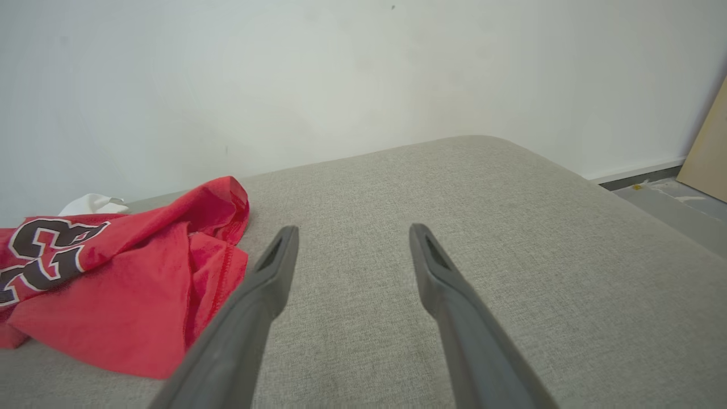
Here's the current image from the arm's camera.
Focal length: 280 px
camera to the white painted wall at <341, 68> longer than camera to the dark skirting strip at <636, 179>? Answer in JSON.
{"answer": false}
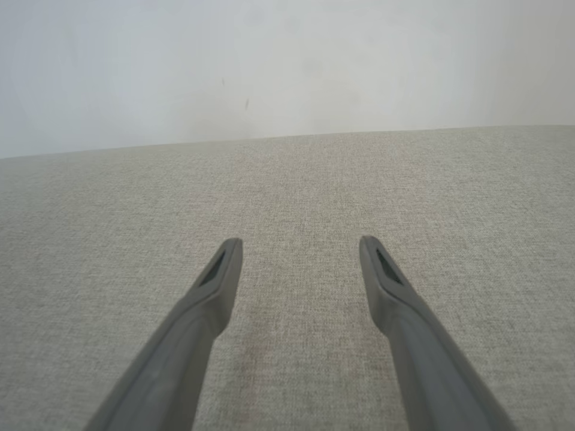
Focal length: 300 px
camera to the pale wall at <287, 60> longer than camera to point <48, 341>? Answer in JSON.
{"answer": true}
